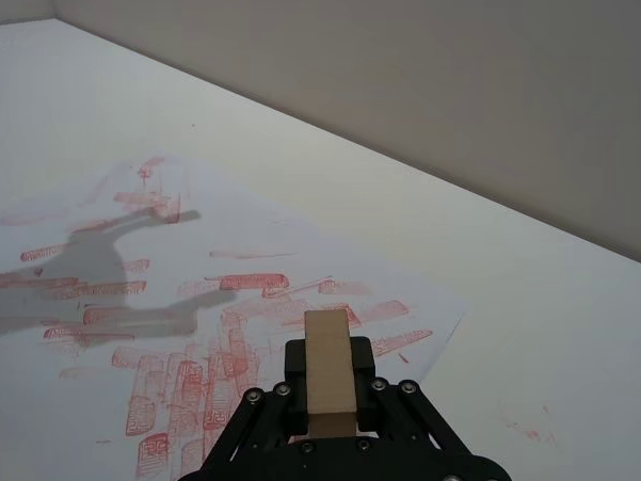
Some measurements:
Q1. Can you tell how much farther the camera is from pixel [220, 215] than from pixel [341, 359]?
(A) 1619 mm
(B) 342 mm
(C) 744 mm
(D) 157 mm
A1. D

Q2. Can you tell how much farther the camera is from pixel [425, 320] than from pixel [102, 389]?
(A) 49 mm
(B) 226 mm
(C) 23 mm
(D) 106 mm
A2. A

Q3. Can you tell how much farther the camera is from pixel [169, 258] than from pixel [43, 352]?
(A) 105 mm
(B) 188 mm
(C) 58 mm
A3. C

